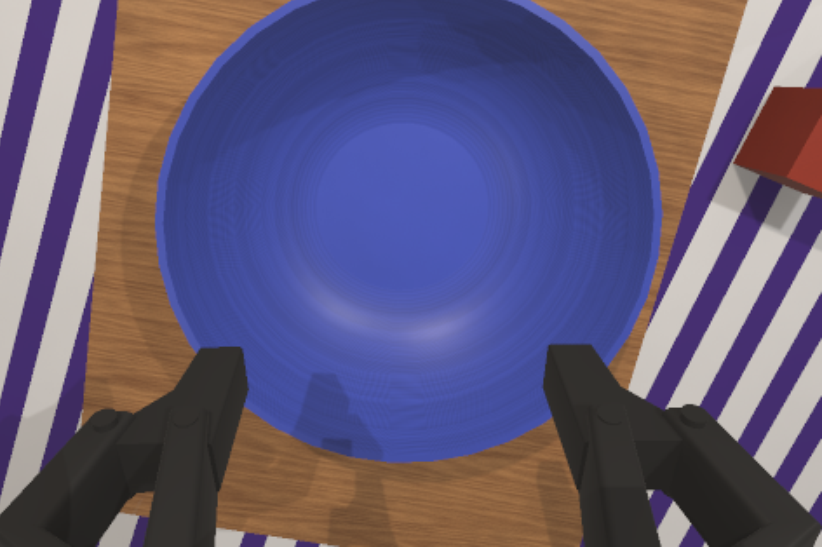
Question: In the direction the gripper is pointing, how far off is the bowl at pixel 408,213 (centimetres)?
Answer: 13.5 cm

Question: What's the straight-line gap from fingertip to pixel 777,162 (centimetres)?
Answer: 19.6 cm

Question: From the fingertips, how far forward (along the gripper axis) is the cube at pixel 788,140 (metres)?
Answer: 0.125 m

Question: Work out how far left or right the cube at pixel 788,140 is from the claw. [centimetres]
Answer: 15.8 cm to the right

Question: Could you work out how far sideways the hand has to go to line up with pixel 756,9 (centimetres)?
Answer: 15.4 cm to the right

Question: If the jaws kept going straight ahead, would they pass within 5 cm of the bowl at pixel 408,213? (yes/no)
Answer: yes

